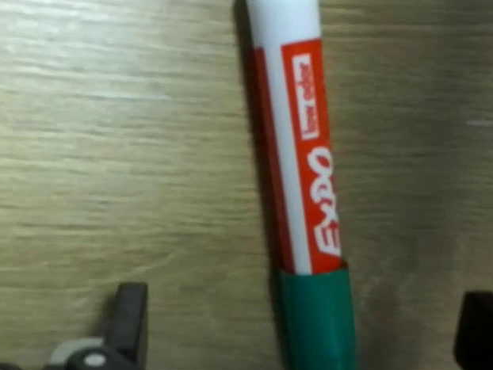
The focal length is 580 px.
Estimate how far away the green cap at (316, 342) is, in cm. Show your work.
True size ~ 2.1 cm
Edges: (287, 346), (355, 339)
Size in pixels = sqrt((355 - 287)**2 + (346 - 339)**2) = 68 px
Depth = focal length * true size / size in pixels = 580 * 2.1 / 68 = 17.9 cm
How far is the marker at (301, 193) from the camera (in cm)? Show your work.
True size ~ 1.6 cm
Edges: (275, 196), (333, 190)
Size in pixels = sqrt((333 - 275)**2 + (196 - 190)**2) = 58 px
Depth = focal length * true size / size in pixels = 580 * 1.6 / 58 = 16.0 cm
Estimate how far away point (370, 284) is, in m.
0.19
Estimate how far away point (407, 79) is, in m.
0.18
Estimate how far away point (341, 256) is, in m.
0.17
